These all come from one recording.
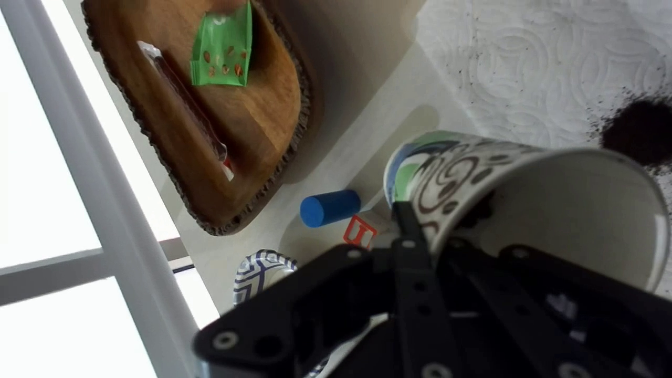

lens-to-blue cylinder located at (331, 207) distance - 352 millimetres
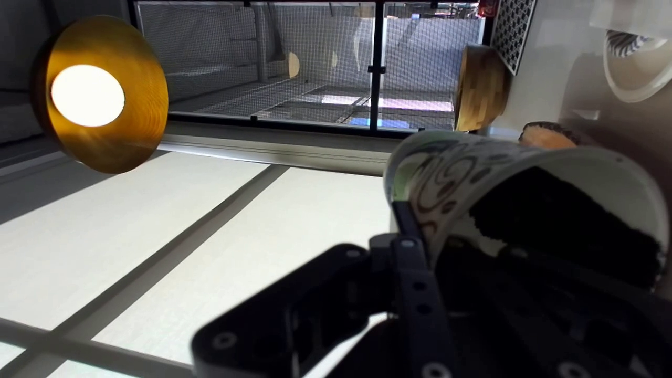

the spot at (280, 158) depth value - 1699 millimetres
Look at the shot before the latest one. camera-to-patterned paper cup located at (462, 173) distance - 139 millimetres
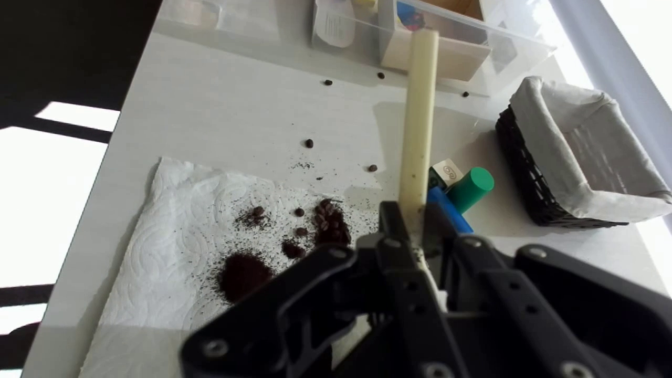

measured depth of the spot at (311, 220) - 369 millimetres
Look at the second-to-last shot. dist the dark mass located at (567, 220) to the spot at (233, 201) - 1275 millimetres
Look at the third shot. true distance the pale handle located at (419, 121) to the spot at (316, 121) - 291 millimetres
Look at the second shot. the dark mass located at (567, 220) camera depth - 169 millimetres
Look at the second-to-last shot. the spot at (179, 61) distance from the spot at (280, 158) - 1192 millimetres
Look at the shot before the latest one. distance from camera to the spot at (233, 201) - 1354 millimetres
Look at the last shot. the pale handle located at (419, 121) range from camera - 158 millimetres
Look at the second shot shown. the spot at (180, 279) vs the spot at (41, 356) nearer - the spot at (41, 356)
